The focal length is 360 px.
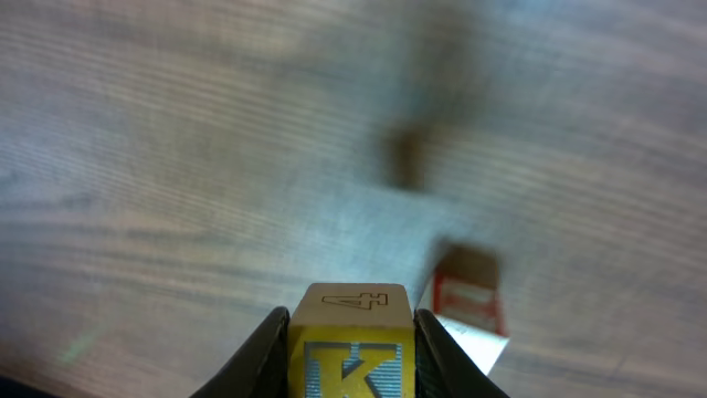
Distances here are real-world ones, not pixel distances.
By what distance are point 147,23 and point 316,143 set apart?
0.083m

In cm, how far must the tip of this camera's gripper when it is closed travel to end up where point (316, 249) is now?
7.7

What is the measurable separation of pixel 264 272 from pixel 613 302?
0.156m

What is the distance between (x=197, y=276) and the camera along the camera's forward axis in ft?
0.643

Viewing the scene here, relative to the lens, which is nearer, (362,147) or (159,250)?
(362,147)

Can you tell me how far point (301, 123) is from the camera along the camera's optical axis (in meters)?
0.146

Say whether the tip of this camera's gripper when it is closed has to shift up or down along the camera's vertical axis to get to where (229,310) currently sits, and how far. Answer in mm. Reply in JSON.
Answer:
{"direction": "down", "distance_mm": 28}

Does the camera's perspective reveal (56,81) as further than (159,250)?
No

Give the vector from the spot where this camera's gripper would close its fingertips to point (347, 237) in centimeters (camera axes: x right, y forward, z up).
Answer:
(-0.1, 6.7, 1.7)

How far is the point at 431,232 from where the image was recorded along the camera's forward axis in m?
0.152

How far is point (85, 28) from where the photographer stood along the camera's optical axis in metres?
0.151

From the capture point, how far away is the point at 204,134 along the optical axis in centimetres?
15.8

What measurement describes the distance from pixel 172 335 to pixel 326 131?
0.170 metres

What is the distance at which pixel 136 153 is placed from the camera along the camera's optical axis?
171 mm

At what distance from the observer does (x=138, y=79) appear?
0.155 m

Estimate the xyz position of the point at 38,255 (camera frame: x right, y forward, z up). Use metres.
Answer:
(-0.195, 0.222, -0.037)

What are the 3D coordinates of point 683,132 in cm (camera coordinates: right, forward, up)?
(10.8, 11.6, 2.1)

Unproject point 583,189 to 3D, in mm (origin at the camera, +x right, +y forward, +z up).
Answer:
(85, 130, 3)

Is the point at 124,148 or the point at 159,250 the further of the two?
the point at 159,250

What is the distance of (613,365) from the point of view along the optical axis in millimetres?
156

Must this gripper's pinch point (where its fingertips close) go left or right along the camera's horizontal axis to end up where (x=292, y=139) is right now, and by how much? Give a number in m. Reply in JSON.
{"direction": "left", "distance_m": 0.024}

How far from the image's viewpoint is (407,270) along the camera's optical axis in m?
0.162

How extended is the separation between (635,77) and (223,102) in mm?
148

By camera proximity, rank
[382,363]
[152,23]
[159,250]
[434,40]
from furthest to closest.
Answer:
[159,250]
[152,23]
[434,40]
[382,363]

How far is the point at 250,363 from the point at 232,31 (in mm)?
121

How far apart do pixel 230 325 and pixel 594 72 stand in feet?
0.682

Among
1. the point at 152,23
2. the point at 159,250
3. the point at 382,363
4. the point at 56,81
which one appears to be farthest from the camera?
the point at 159,250
